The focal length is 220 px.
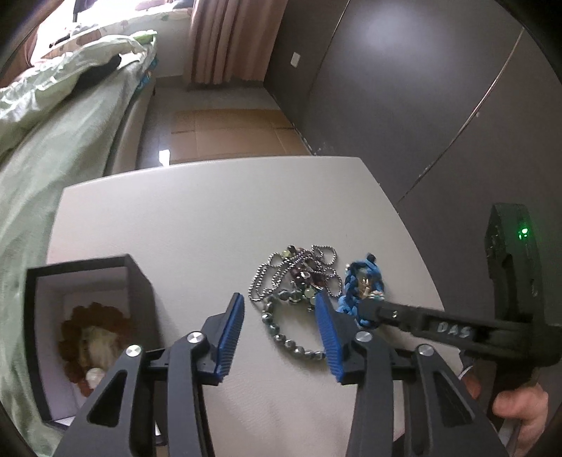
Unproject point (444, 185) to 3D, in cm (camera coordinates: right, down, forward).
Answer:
(45.6, -15.6, 46.5)

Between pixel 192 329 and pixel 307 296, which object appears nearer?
pixel 192 329

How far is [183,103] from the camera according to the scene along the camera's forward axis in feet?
3.445

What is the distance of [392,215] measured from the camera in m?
0.272

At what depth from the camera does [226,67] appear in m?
1.096

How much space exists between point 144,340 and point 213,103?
4.606 ft

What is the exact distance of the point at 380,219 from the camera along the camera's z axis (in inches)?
10.34

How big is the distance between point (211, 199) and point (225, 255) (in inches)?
2.55

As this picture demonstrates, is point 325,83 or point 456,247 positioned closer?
point 456,247

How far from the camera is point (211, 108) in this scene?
107.8cm

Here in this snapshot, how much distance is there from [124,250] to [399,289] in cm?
28.7

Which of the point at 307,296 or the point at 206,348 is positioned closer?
the point at 206,348

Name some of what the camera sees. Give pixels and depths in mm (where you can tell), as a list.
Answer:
- black jewelry box [143,310]: 114 mm
- beaded chains [299,278]

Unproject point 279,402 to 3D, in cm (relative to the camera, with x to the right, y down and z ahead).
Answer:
(-0.2, 12.6, 13.4)

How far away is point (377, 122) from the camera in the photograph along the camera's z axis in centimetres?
63.0

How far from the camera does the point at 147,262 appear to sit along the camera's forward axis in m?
0.163

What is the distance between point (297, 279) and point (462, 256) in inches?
21.78

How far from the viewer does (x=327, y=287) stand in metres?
0.196
